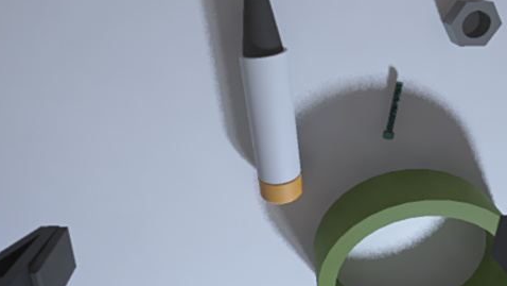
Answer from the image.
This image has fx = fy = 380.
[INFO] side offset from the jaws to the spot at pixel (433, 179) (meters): right: 0.070
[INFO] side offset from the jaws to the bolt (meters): right: 0.052
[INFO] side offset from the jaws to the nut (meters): right: 0.080
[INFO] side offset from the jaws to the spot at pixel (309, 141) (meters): right: 0.018
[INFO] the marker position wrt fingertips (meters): left: 0.001, up: 0.018, forward: 0.061
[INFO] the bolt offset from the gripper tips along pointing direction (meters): 0.071
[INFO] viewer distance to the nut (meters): 0.144
